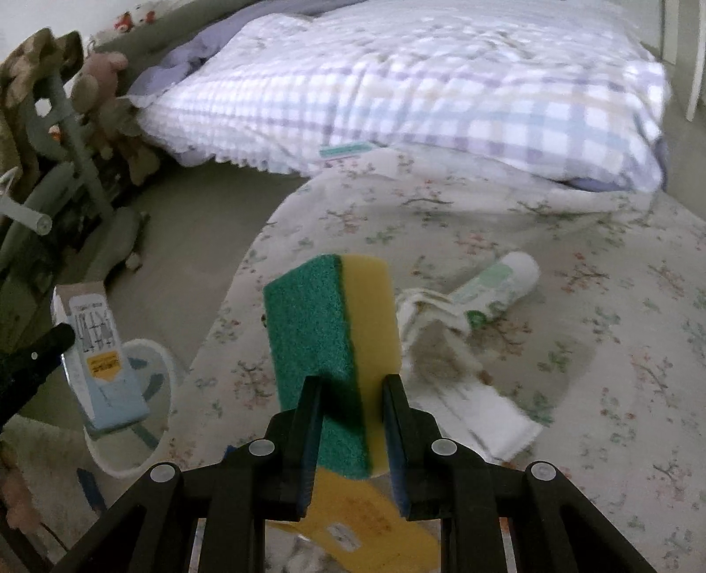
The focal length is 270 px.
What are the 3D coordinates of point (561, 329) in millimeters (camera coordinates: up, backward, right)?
(-28, -179, 154)

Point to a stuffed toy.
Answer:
(102, 75)

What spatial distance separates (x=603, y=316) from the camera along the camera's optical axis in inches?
6.62

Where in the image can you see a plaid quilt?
[418,88]

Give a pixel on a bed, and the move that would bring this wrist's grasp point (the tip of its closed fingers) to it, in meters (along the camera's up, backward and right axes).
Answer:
(573,308), offset (0.024, -0.053, 0.168)

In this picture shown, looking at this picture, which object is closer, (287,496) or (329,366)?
(287,496)

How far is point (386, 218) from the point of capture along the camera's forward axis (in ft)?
0.908

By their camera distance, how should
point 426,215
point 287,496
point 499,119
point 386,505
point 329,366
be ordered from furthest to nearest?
1. point 426,215
2. point 499,119
3. point 386,505
4. point 329,366
5. point 287,496

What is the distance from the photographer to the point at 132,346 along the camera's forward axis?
0.341 m

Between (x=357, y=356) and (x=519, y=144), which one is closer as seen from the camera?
(x=357, y=356)

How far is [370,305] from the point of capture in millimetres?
111

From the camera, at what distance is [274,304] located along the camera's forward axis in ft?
0.447

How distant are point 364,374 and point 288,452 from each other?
0.041 m

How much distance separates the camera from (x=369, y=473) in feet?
0.329

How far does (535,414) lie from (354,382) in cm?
13.9

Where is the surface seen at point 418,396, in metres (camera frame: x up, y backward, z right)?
(-0.056, -0.151, 0.036)

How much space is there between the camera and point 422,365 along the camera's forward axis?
0.154 metres

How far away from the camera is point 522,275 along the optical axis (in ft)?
0.596

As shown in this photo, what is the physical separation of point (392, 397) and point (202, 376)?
0.738 feet
